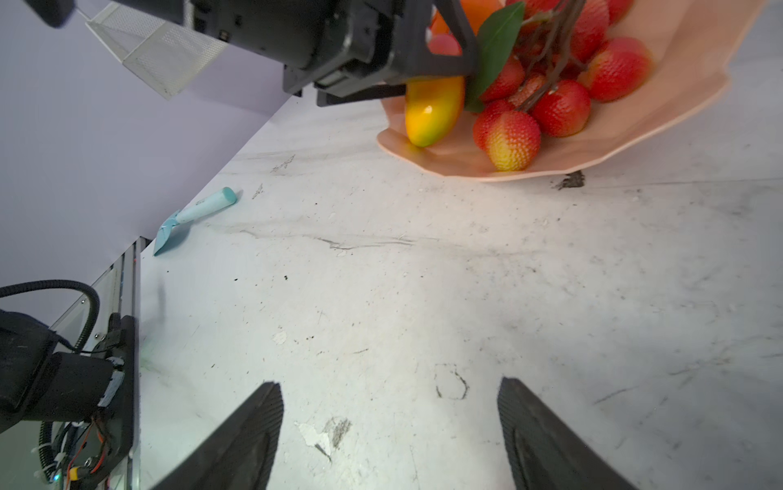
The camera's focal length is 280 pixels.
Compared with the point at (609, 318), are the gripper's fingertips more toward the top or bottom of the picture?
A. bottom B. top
A. bottom
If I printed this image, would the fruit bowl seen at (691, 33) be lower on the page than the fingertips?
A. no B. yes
A. no
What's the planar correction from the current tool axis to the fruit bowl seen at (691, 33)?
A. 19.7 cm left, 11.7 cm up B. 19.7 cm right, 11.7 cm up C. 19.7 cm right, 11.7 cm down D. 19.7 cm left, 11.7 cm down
B. 19.7 cm right, 11.7 cm up
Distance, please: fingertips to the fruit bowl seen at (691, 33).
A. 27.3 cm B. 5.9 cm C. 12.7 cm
A. 27.3 cm
